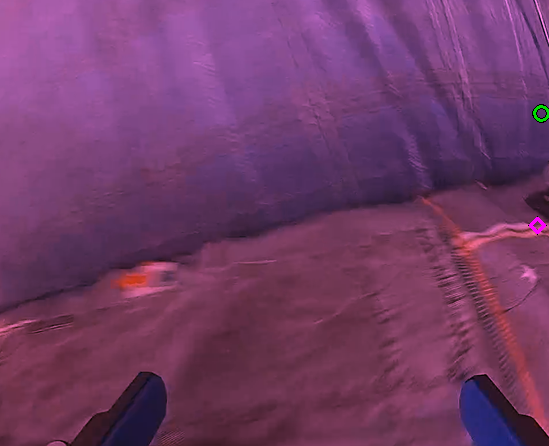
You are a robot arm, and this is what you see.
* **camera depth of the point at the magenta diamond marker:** 25.0 centimeters
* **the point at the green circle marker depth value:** 28.5 centimeters
